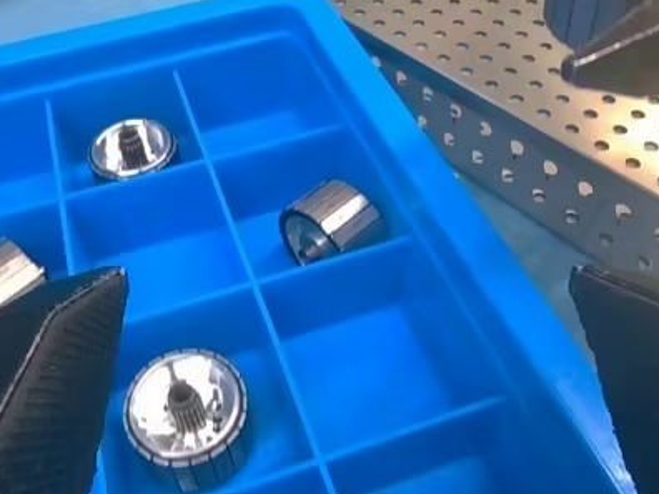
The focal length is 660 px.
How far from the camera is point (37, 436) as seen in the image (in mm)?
68

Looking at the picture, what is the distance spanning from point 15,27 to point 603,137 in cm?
30.9

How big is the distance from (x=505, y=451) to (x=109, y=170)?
0.529 ft

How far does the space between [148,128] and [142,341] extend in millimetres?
93

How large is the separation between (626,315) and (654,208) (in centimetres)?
15.4

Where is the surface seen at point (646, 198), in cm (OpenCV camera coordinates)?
(10.5, -1.6, 22.4)

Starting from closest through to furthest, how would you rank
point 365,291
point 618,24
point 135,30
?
point 618,24
point 365,291
point 135,30

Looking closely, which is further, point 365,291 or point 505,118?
point 505,118

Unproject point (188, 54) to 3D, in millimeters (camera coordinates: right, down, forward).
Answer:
(-55, -75, 251)

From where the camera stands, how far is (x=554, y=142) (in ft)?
0.780

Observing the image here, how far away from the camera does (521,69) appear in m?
0.325

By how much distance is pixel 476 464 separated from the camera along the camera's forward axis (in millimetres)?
189

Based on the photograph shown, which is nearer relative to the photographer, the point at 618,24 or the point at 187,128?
the point at 618,24

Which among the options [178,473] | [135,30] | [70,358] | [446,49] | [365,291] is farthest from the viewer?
[446,49]

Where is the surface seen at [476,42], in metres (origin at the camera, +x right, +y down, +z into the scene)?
(0.075, -0.105, 0.339)

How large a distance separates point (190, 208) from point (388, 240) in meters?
0.075

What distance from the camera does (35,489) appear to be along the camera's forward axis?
6.7cm

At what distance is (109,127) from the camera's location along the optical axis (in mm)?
246

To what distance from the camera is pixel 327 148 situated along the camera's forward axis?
23.8 cm

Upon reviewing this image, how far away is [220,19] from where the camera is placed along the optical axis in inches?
9.76

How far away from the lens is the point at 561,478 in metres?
0.158

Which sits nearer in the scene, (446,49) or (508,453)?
(508,453)

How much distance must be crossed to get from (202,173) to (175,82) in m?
0.051
